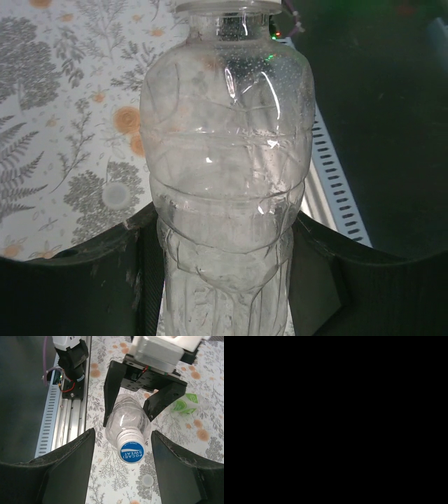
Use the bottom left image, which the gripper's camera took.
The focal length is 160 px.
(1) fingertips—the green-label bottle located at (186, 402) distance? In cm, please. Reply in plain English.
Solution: Straight-line range from the fingertips to the green-label bottle located at (186, 402): 40.1 cm.
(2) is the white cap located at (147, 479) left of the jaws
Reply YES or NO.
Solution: NO
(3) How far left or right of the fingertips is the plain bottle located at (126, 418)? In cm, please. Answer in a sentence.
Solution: For the fingers to line up with the plain bottle located at (126, 418), the hand should shift 0.4 cm right.
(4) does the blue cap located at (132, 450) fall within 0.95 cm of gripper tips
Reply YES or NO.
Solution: NO
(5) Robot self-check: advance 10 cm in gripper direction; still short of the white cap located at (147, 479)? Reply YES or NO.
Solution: NO
